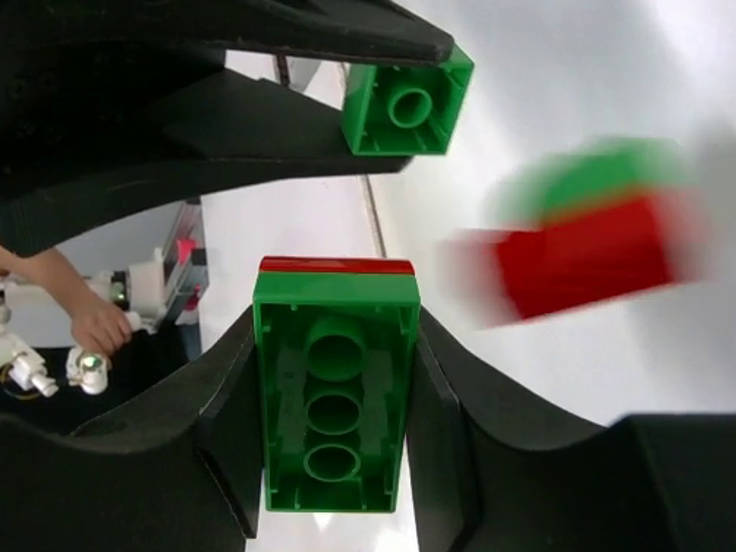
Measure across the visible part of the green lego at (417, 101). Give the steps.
Physical span ≈ 3.6 cm
Endpoints: (343, 103), (461, 100)
Span in pixels = sqrt((461 - 343)^2 + (103 - 100)^2) = 118 px
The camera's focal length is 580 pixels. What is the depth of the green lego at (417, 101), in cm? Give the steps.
Distance from the camera = focal length * physical span / span in pixels = 580 * 3.6 / 118 = 17.7 cm
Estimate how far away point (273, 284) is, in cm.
11.3
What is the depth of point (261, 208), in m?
0.67
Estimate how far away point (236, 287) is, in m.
0.77
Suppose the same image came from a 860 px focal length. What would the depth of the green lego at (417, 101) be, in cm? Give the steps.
Distance from the camera = focal length * physical span / span in pixels = 860 * 3.6 / 118 = 26.2 cm
